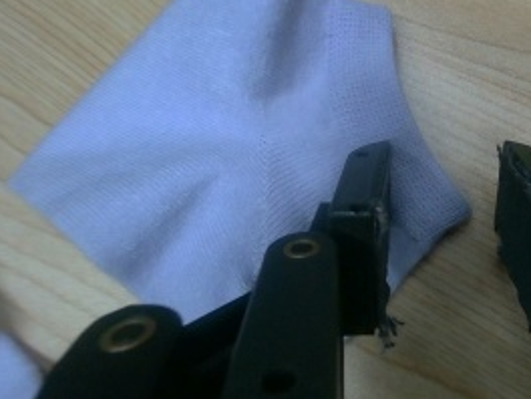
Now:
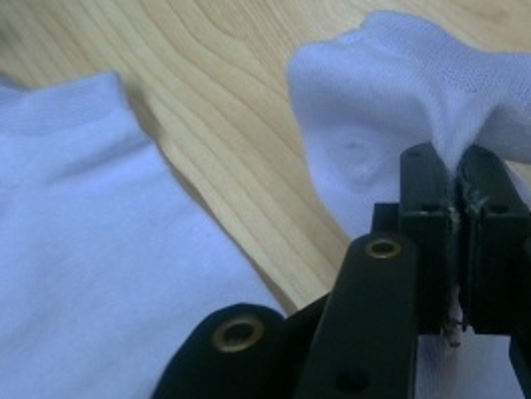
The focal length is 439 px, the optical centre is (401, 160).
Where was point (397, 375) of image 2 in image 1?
on the gripper
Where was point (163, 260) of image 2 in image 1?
out of view
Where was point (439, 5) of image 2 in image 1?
out of view
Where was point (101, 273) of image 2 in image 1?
out of view
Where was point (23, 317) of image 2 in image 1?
out of view
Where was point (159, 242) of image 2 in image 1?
out of view
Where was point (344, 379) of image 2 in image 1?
on the gripper
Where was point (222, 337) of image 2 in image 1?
on the gripper
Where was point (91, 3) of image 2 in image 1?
out of view
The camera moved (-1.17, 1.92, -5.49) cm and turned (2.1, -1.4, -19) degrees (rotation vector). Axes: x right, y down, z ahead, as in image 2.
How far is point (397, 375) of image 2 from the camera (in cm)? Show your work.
In image 1: it moves with the camera, so can't triangulate
Estimated depth ~ 4.8 cm
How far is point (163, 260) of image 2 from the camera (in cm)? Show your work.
In image 1: out of view, so can't triangulate
Estimated depth ~ 14.8 cm
